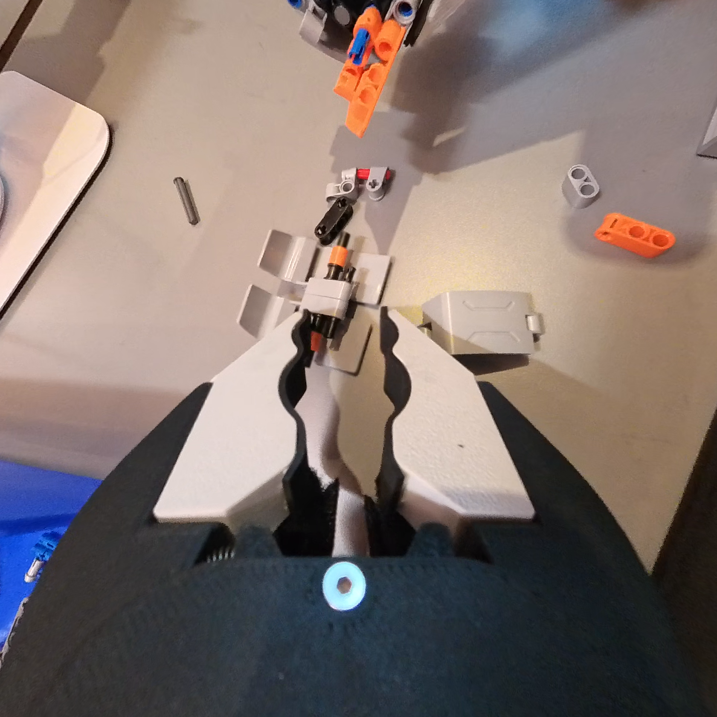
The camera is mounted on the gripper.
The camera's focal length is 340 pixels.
What's the camera depth reading for pixel (407,96) (cm)? Leave out the unit.
17.1
What's the camera depth reading for the grey winged assembly at (327,292) (cm)? Leave out the unit.
14.7
What's the camera depth reading for pixel (84,630) (cm)? Leave out the unit.
4.8
What's the camera depth reading for pixel (572,411) (cm)? Leave out the unit.
13.2
